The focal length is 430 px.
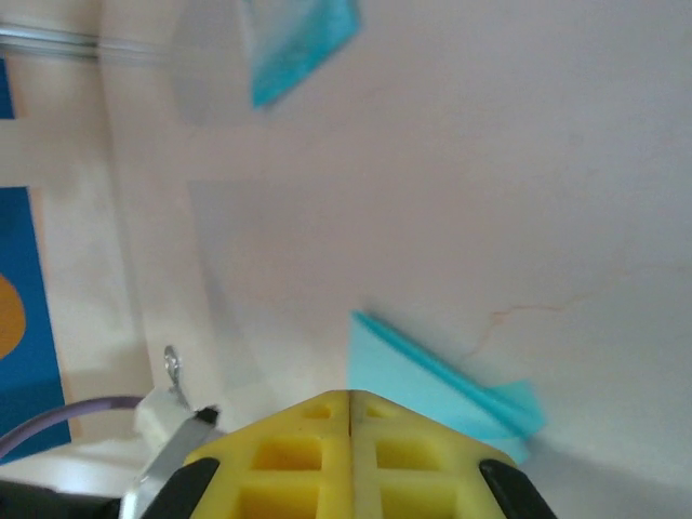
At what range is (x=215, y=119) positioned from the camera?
29.7 cm

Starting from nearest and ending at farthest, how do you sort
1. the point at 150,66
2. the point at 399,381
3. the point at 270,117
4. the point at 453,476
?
the point at 453,476 < the point at 399,381 < the point at 270,117 < the point at 150,66

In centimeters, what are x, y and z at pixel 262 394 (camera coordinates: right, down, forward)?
(-5.8, 9.6, 30.2)

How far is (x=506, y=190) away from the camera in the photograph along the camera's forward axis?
0.394 feet

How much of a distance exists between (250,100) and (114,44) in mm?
465

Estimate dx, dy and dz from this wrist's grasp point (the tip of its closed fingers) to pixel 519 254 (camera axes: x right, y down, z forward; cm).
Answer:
(4.8, -3.5, 2.6)

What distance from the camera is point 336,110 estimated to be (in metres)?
0.180

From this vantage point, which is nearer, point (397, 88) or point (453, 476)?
point (453, 476)

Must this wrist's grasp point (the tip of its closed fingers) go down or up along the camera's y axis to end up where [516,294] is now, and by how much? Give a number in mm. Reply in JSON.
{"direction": "up", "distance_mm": 23}

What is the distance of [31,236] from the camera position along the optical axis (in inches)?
26.44

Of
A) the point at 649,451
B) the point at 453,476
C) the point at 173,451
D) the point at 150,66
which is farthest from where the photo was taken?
the point at 150,66

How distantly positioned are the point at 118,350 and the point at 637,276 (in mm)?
785

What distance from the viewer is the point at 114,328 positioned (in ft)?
2.362

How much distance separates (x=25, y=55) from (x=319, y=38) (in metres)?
0.757

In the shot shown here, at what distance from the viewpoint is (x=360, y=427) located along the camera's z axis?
0.240 feet

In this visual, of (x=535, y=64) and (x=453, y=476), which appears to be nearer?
(x=453, y=476)

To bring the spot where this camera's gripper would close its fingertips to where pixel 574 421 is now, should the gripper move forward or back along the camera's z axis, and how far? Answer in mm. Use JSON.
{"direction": "forward", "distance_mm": 19}

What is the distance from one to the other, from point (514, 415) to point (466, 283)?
0.139ft

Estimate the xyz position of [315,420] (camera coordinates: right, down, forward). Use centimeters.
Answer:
(-0.5, 2.9, 7.6)

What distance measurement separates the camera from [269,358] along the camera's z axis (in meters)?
0.280

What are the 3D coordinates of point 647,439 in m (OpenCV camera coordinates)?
(0.071, 0.042, 0.099)

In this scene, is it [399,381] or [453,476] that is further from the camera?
[399,381]

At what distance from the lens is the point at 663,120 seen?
8.8 centimetres

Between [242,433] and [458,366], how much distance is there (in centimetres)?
9.2

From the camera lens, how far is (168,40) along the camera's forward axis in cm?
36.2

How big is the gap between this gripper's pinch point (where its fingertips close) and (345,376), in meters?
0.114

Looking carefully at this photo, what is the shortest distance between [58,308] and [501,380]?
0.751m
